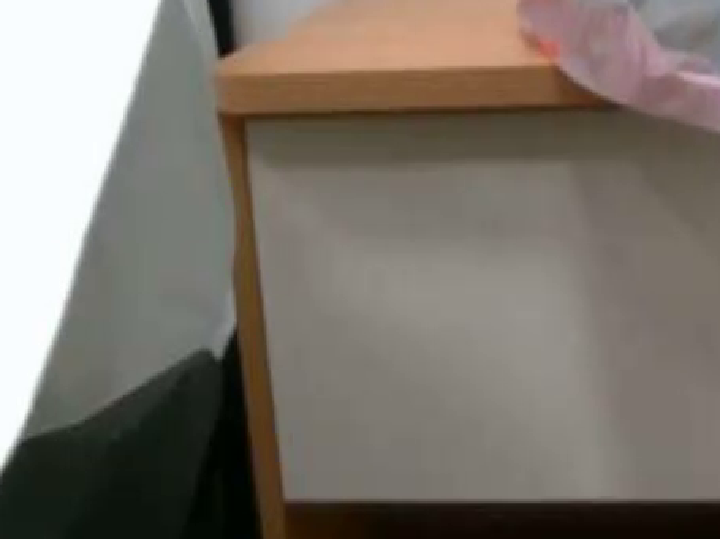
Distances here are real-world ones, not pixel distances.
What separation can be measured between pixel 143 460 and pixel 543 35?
270 millimetres

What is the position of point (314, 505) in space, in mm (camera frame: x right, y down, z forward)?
(-23, 93, 405)

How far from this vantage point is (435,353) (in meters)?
0.36

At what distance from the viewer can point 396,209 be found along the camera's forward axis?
0.35 m

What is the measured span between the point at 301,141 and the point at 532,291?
0.377 feet

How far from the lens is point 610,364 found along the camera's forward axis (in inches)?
13.68

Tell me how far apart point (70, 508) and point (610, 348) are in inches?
11.65

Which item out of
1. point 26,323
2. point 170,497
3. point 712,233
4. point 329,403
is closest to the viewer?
point 26,323

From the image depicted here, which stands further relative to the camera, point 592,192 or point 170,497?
point 592,192

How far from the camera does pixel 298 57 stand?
0.37m

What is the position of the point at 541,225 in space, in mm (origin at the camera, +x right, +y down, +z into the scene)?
(81, -15, 338)

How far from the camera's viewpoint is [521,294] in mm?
348

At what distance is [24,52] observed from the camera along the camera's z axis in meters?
0.09

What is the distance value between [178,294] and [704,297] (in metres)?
0.24

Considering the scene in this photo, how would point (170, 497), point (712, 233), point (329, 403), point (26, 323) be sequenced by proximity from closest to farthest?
point (26, 323), point (170, 497), point (712, 233), point (329, 403)

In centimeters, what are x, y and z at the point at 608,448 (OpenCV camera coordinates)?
(12.0, 6.5, 35.8)

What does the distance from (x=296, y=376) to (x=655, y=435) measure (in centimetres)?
17.5

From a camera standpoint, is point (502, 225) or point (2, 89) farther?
point (502, 225)

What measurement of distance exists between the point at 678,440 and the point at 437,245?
135 mm

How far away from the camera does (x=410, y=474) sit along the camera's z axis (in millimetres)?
385

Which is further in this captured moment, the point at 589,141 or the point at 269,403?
the point at 269,403

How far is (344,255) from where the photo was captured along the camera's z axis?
36.3 cm

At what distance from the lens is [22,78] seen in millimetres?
94
